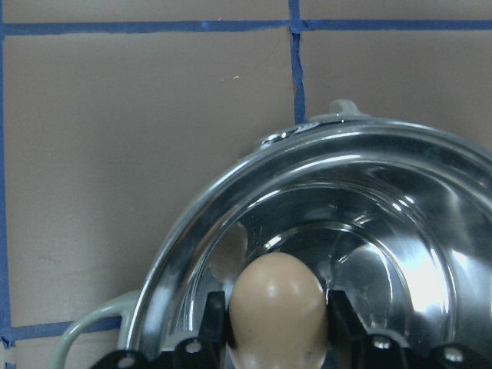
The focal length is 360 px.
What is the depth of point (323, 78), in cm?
29.3
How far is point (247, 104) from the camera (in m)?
0.286
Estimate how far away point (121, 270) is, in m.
0.269
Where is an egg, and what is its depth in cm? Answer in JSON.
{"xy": [277, 304], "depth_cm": 13.9}
